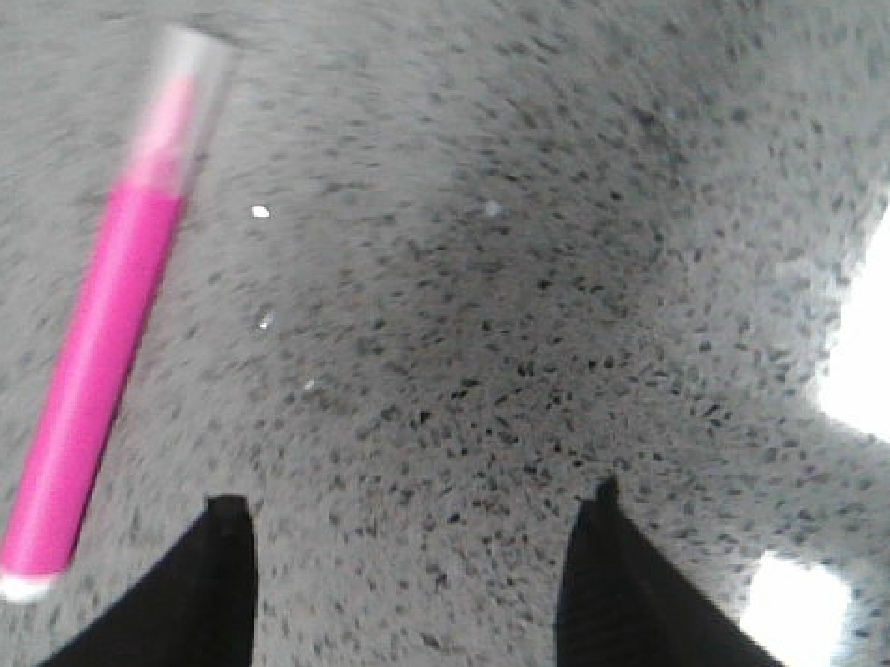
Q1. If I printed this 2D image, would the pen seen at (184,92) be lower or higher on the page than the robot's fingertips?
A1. Higher.

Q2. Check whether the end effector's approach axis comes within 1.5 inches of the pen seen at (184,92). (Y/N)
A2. N.

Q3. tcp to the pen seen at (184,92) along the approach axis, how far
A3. 117 millimeters.

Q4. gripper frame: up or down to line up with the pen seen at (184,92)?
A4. Up.

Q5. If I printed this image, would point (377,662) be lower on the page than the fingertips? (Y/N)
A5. Y.

